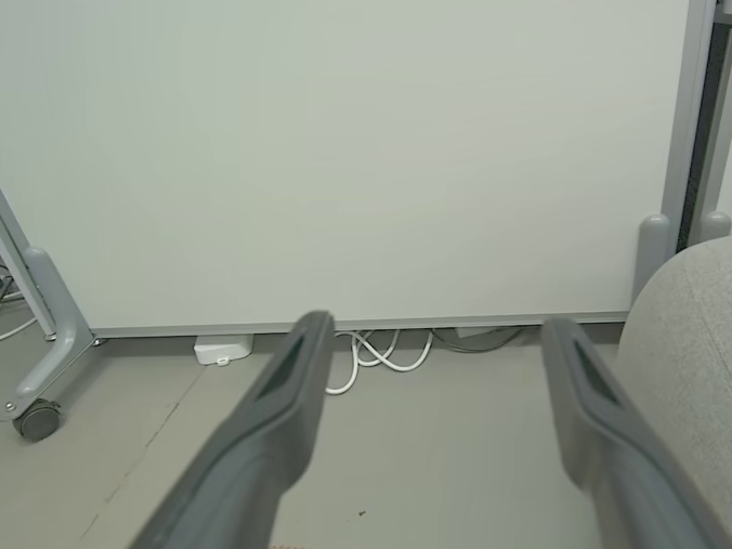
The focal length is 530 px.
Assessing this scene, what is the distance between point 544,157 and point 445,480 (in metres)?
0.439

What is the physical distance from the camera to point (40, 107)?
0.778 metres

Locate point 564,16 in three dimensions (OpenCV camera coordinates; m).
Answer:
(0.224, -0.294, 0.585)

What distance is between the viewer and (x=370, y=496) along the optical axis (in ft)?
2.181

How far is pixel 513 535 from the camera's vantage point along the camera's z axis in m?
0.577

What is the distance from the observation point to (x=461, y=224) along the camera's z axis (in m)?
0.745

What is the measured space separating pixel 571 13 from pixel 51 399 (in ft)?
3.229

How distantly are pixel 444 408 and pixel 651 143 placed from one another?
0.463m

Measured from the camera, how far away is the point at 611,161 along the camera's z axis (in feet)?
2.156

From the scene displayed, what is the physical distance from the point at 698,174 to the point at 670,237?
0.092 m

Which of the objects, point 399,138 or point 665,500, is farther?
point 399,138

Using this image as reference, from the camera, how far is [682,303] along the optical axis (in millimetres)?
380

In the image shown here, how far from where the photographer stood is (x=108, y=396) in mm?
938

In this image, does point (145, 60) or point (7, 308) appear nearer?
point (145, 60)

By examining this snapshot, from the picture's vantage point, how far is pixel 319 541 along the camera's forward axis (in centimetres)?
62.2

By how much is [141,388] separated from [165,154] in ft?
1.341

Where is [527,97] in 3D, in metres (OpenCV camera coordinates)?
(0.197, -0.217, 0.638)

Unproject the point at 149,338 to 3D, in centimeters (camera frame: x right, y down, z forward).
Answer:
(-41.3, 12.4, 107.3)

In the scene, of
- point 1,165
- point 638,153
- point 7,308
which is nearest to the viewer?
point 638,153

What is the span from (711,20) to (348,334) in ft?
2.332

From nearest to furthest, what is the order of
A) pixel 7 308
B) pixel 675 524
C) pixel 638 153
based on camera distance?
pixel 675 524 → pixel 638 153 → pixel 7 308

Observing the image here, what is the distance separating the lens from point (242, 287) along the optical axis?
2.882 feet

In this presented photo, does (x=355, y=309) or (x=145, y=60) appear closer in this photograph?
(x=145, y=60)
